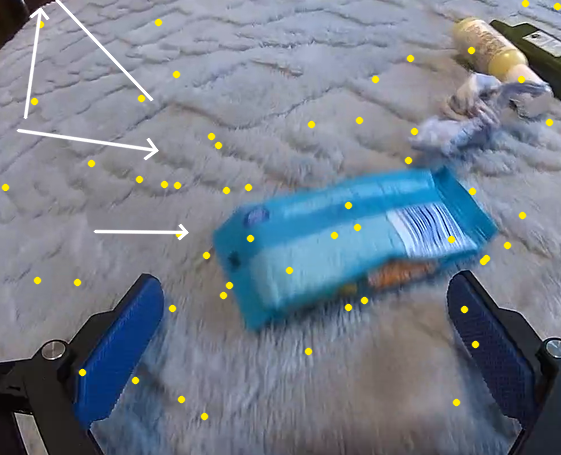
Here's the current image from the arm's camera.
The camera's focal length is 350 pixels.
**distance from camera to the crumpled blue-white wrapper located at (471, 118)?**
about 0.139 meters

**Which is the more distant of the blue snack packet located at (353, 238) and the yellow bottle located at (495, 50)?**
the yellow bottle

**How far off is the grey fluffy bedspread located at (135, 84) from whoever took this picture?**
about 0.212 meters

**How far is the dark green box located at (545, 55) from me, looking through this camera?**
about 0.151 meters

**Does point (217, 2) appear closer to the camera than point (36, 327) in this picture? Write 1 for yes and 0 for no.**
0

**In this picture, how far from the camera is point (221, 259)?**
about 0.122 meters

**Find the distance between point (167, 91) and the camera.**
about 0.199 meters

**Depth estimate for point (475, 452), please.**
about 0.081 meters

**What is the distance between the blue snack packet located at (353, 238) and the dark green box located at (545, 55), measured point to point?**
about 0.182 meters

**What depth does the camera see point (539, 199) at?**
about 0.128 meters

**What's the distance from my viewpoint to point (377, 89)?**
about 0.180 meters

